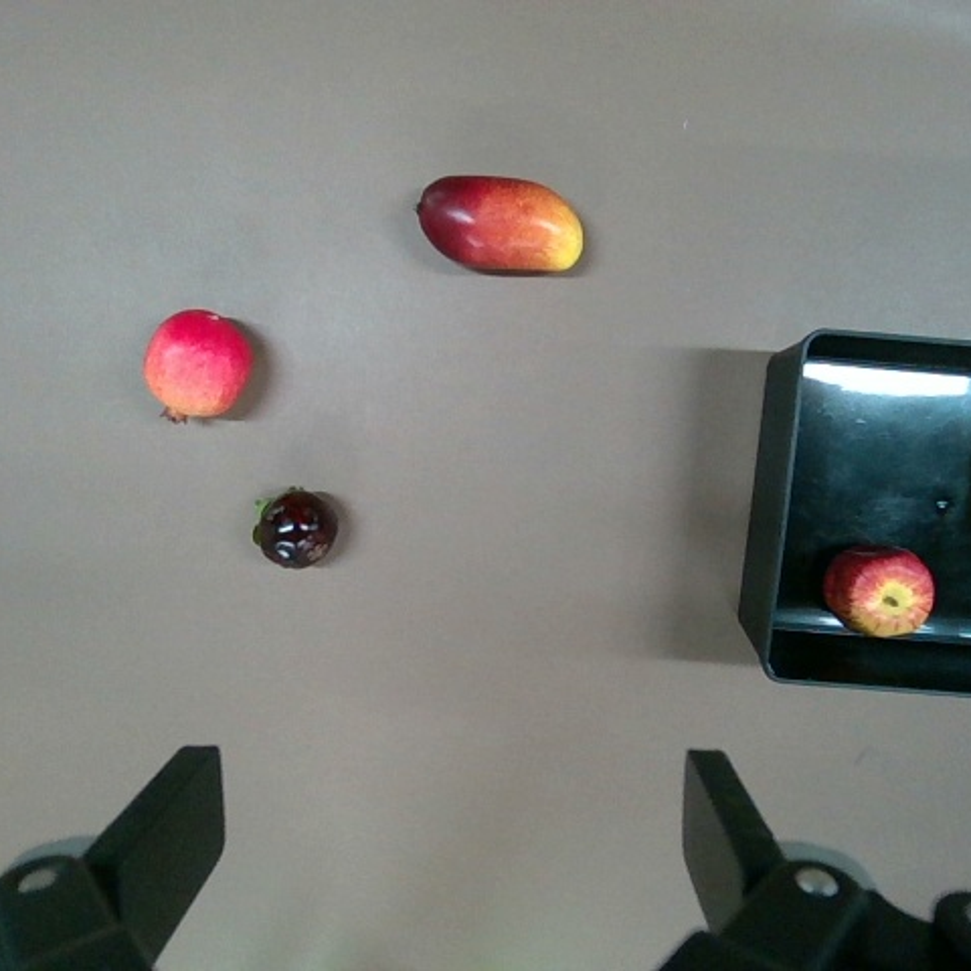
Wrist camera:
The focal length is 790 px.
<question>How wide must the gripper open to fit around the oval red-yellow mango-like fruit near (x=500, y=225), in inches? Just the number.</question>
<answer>2.6</answer>
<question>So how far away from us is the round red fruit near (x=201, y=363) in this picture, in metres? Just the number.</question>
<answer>0.558</answer>
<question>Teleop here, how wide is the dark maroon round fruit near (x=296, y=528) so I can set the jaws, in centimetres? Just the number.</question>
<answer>5.9</answer>
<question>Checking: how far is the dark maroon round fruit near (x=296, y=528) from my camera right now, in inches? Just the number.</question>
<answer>23.3</answer>
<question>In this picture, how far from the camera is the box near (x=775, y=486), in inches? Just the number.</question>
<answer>21.9</answer>
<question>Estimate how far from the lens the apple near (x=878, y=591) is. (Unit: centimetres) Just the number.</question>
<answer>57.1</answer>
